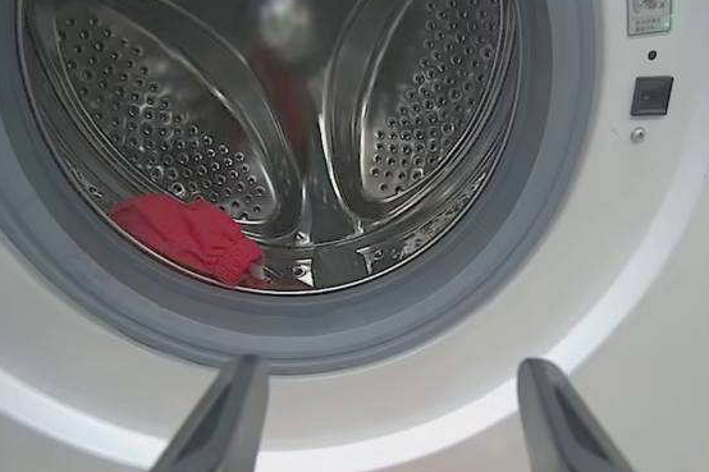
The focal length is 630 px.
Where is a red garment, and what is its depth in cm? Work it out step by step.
Location: (191, 230)
Edges: (128, 199), (252, 263)
Apparent size = √((252 - 128)² + (263 - 199)²) = 140 px
Actual size ≈ 9.0 cm
Depth = focal length · actual size / apparent size = 630 · 9.0 / 140 = 40.5 cm
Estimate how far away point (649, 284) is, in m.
0.366
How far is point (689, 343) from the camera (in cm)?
39.6
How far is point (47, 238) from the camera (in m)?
0.315
